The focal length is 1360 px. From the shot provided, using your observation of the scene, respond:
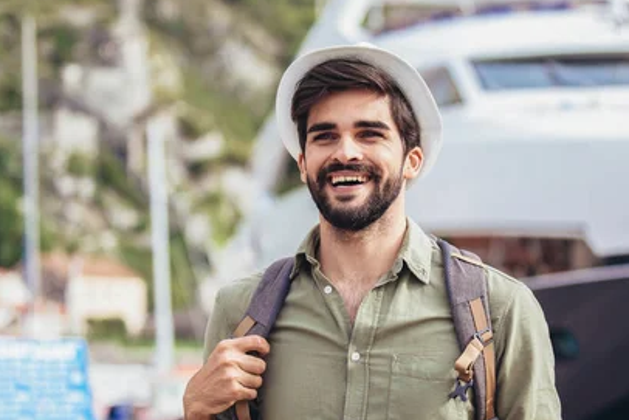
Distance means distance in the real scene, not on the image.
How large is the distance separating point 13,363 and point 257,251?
25.5 feet

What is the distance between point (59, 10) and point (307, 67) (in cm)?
7861

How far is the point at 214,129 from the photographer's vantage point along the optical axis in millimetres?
79753

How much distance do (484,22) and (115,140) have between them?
67644mm

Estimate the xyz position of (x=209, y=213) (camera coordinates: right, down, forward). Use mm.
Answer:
(-5954, 180, 77899)

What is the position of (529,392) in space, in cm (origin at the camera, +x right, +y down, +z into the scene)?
(35, 30, 222)

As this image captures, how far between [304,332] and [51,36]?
253 ft

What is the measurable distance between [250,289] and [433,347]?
383mm

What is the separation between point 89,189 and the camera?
73576 mm

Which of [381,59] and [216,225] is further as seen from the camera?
[216,225]

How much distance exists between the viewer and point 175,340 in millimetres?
72920

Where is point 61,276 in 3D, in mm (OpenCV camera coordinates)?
(-12638, 3331, 68431)

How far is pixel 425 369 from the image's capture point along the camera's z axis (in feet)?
7.23

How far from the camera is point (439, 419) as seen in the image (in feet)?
7.20

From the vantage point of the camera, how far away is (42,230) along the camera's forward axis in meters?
70.5

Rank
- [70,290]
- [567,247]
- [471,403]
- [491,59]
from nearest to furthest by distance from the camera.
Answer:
[471,403]
[567,247]
[491,59]
[70,290]

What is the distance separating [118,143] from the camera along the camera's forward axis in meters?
75.9

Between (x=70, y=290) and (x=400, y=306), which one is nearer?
(x=400, y=306)

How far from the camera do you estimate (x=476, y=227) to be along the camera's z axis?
689cm

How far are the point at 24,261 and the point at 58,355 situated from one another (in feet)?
211

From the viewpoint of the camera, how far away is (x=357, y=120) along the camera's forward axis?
228 centimetres

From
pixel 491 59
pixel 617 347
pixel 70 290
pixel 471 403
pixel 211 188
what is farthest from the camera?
pixel 211 188
